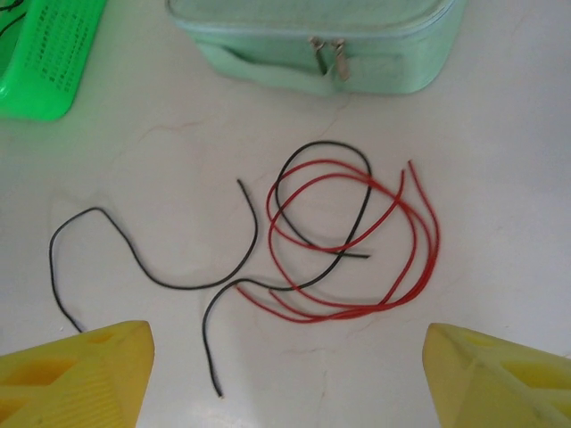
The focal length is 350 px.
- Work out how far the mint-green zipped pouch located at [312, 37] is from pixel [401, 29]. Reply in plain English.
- The distance separating the mint-green zipped pouch located at [312, 37] and pixel [401, 29] is roughly 0.064 m.
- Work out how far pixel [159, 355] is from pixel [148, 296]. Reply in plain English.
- The distance separating pixel [159, 355] and pixel [148, 296] is roughly 0.059 m.
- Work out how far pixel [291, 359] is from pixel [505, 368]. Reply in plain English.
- The distance separating pixel [291, 359] and pixel [505, 368] is roughly 0.249 m.
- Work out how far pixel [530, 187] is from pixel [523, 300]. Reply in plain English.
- The distance separating pixel [530, 187] and pixel [523, 300] is roughly 0.085 m.
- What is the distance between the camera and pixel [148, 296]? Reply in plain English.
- In camera coordinates, pixel [148, 296] has a depth of 0.358 m.
